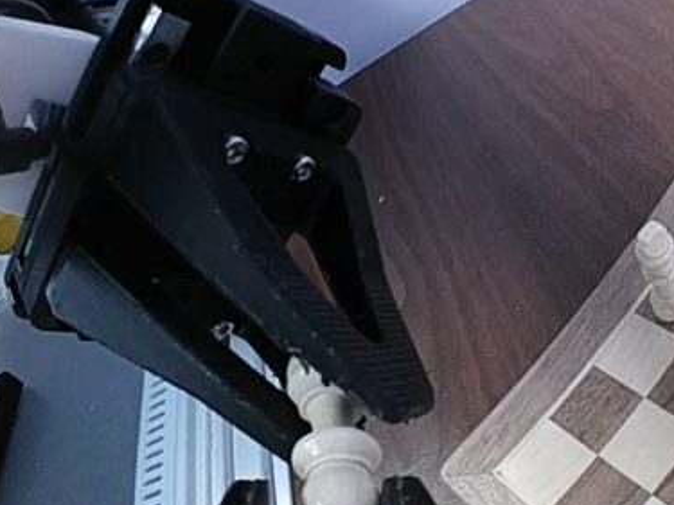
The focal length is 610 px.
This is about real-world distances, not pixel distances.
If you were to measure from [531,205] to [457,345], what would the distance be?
99 millimetres

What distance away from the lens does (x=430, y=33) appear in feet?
1.85

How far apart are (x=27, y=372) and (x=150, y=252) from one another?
0.56 meters

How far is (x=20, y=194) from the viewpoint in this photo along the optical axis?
0.456ft

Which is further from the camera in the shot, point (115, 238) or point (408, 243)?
point (408, 243)

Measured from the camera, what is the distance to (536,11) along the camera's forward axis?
482 mm

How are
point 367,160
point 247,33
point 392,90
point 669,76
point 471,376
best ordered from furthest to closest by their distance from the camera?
point 392,90 → point 367,160 → point 669,76 → point 471,376 → point 247,33

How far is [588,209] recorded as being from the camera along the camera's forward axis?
1.095 ft

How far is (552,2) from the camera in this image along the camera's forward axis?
0.48 metres

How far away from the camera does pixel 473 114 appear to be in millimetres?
449

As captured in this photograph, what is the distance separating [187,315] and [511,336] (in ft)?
0.76

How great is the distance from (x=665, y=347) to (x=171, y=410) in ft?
1.09

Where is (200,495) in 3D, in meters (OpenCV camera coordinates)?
(-0.084, 0.155, 0.360)

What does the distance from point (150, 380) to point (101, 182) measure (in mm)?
377

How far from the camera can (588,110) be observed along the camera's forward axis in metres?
0.38

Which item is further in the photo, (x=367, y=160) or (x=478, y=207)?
(x=367, y=160)

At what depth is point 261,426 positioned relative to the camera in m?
0.12

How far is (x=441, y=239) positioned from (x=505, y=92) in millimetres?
140

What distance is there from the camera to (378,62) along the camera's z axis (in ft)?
1.93

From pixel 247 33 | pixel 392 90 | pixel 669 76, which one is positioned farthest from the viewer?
pixel 392 90

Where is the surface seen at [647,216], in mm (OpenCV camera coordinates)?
(171, -16, 305)

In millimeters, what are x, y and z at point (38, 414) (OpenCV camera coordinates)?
(-284, 162, 528)

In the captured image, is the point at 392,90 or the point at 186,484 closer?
the point at 186,484
